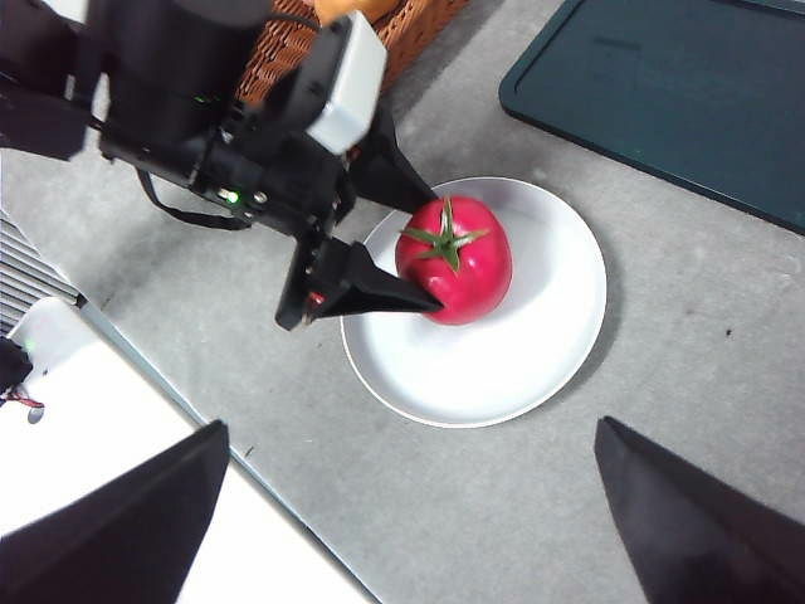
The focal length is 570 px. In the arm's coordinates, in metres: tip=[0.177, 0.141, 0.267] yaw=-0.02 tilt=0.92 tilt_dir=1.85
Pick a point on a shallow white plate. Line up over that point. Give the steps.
Shallow white plate: pixel (528, 352)
Where the gripper would land: (564, 541)
Error right in the image: about -0.007 m
Error up in the image: about 0.112 m
Image right, in the arm's axes = (cos(yaw), sin(yaw)) = (cos(-0.02), sin(-0.02)) = (1.000, -0.020)
Image up, in the arm's axes = (-sin(yaw), cos(yaw)) = (0.020, 1.000)
Move = error right * image right + error up * image up = -0.007 * (1.000, -0.020) + 0.112 * (0.020, 1.000) = (-0.005, 0.112) m
Goal = tip + move = (0.177, 0.141) + (-0.005, 0.112) = (0.172, 0.253) m
Length of the move = sqrt((-0.005)^2 + 0.112^2) = 0.112 m
Lined up to begin with (within 0.02 m)? 0.112 >= 0.02, so no
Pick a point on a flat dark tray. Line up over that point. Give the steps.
Flat dark tray: pixel (679, 88)
Where the gripper would land: (564, 541)
Error right in the image: about 0.118 m
Error up in the image: about 0.293 m
Image right, in the arm's axes = (cos(yaw), sin(yaw)) = (cos(-0.02), sin(-0.02)) = (1.000, -0.020)
Image up, in the arm's axes = (-sin(yaw), cos(yaw)) = (0.020, 1.000)
Move = error right * image right + error up * image up = 0.118 * (1.000, -0.020) + 0.293 * (0.020, 1.000) = (0.124, 0.291) m
Goal = tip + move = (0.177, 0.141) + (0.124, 0.291) = (0.301, 0.432) m
Length of the move = sqrt(0.124^2 + 0.291^2) = 0.316 m
Lined up to begin with (within 0.02 m)? 0.316 >= 0.02, so no
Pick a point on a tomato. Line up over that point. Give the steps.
Tomato: pixel (459, 264)
Where the gripper would land: (564, 541)
Error right in the image: about -0.032 m
Error up in the image: about 0.143 m
Image right, in the arm's axes = (cos(yaw), sin(yaw)) = (cos(-0.02), sin(-0.02)) = (1.000, -0.020)
Image up, in the arm's axes = (-sin(yaw), cos(yaw)) = (0.020, 1.000)
Move = error right * image right + error up * image up = -0.032 * (1.000, -0.020) + 0.143 * (0.020, 1.000) = (-0.029, 0.144) m
Goal = tip + move = (0.177, 0.141) + (-0.029, 0.144) = (0.148, 0.285) m
Length of the move = sqrt((-0.029)^2 + 0.144^2) = 0.147 m
Lined up to begin with (within 0.02 m)? 0.147 >= 0.02, so no
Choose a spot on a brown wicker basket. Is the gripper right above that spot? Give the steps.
Brown wicker basket: pixel (403, 25)
Where the gripper would land: (564, 541)
Error right in the image: about -0.068 m
Error up in the image: about 0.362 m
Image right, in the arm's axes = (cos(yaw), sin(yaw)) = (cos(-0.02), sin(-0.02)) = (1.000, -0.020)
Image up, in the arm's axes = (-sin(yaw), cos(yaw)) = (0.020, 1.000)
Move = error right * image right + error up * image up = -0.068 * (1.000, -0.020) + 0.362 * (0.020, 1.000) = (-0.061, 0.363) m
Goal = tip + move = (0.177, 0.141) + (-0.061, 0.363) = (0.116, 0.504) m
Length of the move = sqrt((-0.061)^2 + 0.363^2) = 0.368 m
Lined up (within 0.02 m)? 0.368 >= 0.02, so no
